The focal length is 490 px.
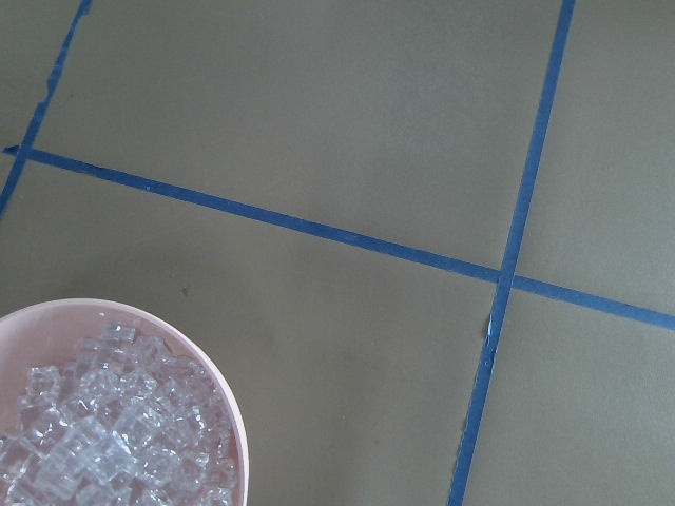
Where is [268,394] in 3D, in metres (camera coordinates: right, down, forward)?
(-0.052, 0.106, 0.361)

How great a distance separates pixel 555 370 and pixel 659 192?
0.526 ft

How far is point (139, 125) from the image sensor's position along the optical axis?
15.90 inches

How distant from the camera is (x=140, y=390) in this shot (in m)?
0.324

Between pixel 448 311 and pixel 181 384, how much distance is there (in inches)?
7.71

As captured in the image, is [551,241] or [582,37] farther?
[582,37]

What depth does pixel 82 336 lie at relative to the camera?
0.317 meters

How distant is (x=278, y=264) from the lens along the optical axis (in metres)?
0.378

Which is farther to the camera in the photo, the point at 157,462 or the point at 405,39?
the point at 405,39

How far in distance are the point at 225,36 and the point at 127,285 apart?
223mm

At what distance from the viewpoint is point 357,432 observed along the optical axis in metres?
0.353

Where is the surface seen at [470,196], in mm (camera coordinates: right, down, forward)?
(103, -43, 380)

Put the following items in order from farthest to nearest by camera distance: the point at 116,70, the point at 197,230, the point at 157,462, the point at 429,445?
the point at 116,70 > the point at 197,230 > the point at 429,445 > the point at 157,462

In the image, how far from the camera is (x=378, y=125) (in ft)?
1.291

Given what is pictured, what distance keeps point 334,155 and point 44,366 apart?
25.9 centimetres

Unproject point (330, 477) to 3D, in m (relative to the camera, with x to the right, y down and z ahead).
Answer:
(-0.006, 0.161, 0.349)

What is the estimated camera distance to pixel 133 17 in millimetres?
423

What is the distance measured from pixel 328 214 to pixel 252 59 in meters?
0.150

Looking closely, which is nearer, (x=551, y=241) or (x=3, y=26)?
(x=551, y=241)

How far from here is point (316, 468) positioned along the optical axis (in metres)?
0.350

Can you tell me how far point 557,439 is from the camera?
1.135 feet

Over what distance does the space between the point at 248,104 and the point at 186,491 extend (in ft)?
0.952

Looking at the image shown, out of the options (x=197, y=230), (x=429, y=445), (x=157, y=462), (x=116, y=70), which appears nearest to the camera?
(x=157, y=462)
